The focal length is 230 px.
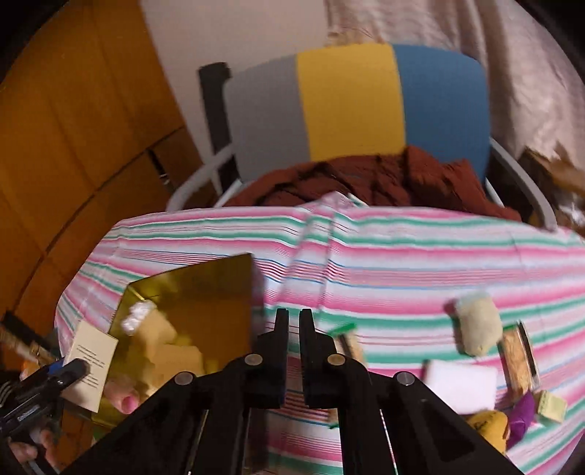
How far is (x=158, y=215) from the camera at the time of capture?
0.615 meters

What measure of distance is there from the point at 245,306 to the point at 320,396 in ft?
0.842

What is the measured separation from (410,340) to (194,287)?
0.324m

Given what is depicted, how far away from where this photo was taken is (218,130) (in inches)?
38.63

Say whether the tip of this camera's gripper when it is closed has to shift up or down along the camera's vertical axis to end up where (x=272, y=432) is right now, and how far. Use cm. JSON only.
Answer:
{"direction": "down", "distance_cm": 14.8}

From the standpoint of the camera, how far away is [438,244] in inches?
11.70

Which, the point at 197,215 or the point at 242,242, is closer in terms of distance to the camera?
the point at 242,242

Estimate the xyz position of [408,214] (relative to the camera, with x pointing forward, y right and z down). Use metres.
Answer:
(0.351, 0.204, -0.072)

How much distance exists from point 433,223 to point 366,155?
51.9 cm

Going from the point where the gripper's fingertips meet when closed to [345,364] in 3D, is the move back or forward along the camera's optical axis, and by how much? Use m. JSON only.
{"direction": "back", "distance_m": 0.060}

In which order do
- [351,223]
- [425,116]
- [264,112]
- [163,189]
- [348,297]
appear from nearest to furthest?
[348,297], [351,223], [425,116], [264,112], [163,189]

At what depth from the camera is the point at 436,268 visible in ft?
0.895

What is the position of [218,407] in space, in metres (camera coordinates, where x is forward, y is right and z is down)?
(0.050, -0.021, 0.042)

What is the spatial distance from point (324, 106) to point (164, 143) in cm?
92.8

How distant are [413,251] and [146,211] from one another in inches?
48.05

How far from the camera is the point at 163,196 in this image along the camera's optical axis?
111.9cm

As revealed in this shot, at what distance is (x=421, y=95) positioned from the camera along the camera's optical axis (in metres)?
0.537

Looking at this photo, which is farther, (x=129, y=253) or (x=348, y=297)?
(x=129, y=253)

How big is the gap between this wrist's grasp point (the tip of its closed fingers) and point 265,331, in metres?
0.155

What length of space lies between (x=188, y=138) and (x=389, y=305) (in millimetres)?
1505

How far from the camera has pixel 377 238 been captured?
333 mm

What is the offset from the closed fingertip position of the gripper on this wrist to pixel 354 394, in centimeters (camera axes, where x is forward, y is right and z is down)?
(-7.4, 1.7, 0.4)

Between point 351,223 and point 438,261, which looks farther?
point 351,223

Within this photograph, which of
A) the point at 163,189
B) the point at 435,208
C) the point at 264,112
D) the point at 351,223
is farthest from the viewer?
the point at 163,189

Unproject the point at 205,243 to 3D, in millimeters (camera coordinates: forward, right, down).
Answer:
(433, -175, -25)

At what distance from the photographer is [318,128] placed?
76.1 cm

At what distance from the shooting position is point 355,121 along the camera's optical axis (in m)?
0.690
